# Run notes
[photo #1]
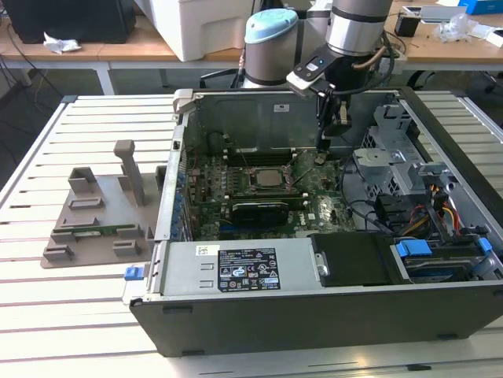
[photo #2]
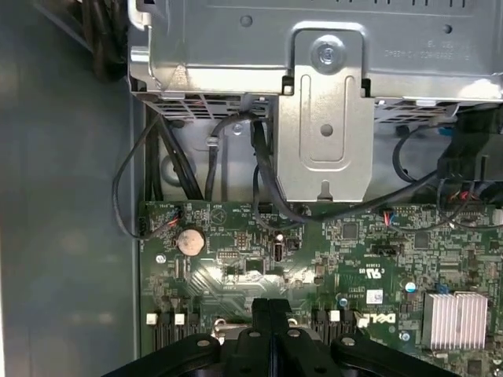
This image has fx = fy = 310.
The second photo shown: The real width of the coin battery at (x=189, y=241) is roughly 21 mm.
